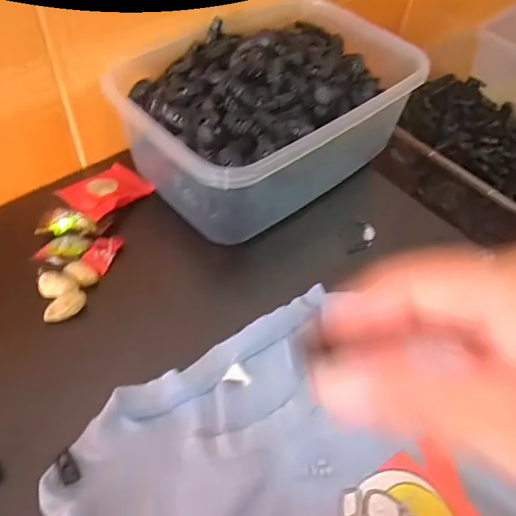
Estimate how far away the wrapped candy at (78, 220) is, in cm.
37.1
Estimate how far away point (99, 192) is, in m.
0.392
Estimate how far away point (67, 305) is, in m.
0.322
